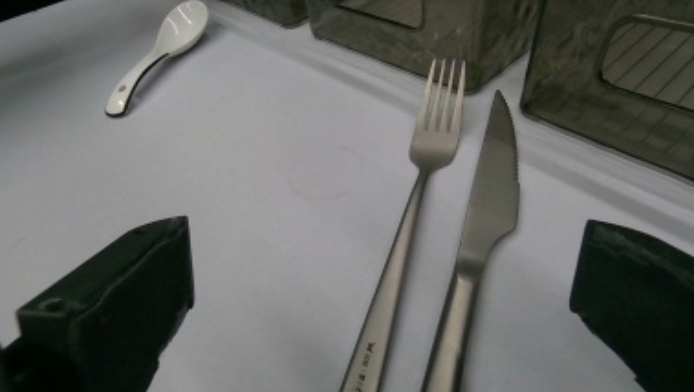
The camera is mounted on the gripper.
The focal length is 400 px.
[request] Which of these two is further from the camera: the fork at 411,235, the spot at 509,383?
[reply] The fork at 411,235 is deeper.
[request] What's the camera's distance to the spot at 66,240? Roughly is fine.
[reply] It's 20 cm away.
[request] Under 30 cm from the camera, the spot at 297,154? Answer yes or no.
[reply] Yes.
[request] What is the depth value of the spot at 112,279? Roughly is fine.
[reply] The spot at 112,279 sits about 6 cm away.
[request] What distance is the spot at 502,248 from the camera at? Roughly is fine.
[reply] About 16 cm.
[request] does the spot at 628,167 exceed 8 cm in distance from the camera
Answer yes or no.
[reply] Yes.
